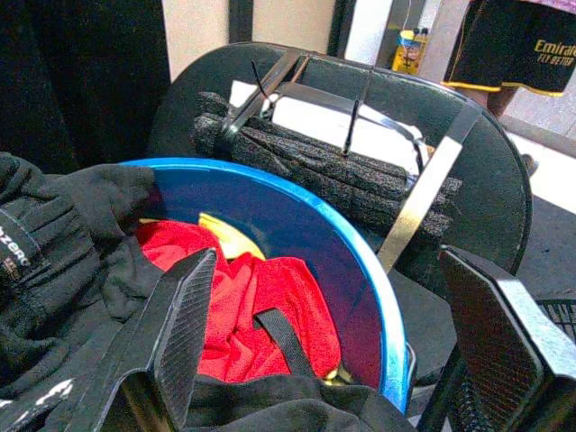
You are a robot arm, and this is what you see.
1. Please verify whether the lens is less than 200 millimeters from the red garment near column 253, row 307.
no
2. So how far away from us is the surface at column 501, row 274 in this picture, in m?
0.086
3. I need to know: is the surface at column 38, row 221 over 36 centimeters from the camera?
no
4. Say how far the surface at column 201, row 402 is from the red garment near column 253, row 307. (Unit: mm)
106
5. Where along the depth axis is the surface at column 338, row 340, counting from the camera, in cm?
29.1
